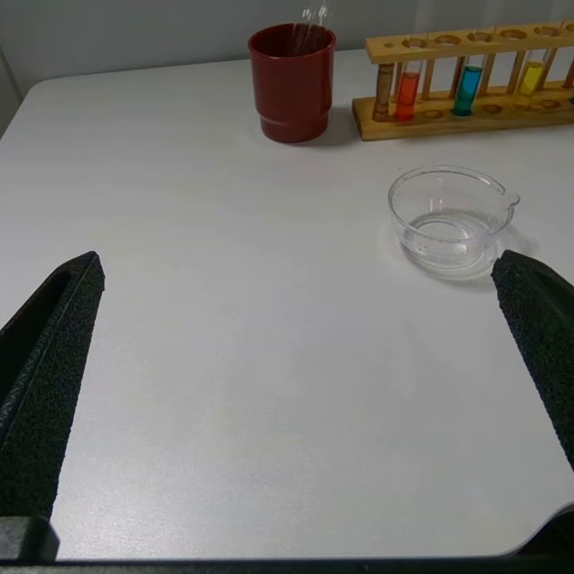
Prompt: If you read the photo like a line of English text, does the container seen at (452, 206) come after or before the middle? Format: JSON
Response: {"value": "after"}

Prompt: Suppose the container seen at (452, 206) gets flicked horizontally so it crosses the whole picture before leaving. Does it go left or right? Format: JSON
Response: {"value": "left"}

